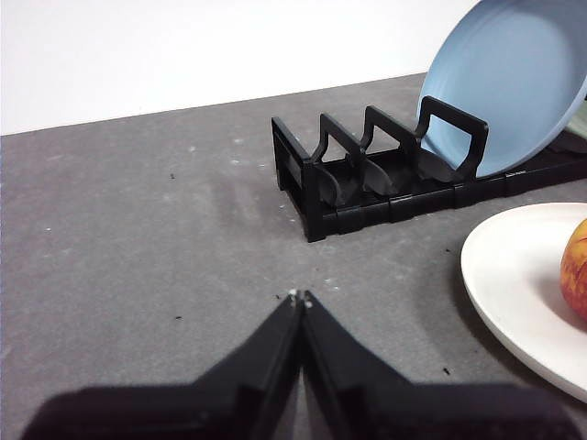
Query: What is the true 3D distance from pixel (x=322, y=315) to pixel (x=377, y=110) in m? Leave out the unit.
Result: 0.354
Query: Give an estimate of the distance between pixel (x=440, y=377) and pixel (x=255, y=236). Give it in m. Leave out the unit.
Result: 0.199
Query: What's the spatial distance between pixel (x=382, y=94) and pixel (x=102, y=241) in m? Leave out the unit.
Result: 0.531
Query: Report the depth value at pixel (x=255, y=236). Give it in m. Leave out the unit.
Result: 0.381
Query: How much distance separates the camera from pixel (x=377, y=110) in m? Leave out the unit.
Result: 0.427
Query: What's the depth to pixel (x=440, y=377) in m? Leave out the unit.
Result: 0.245
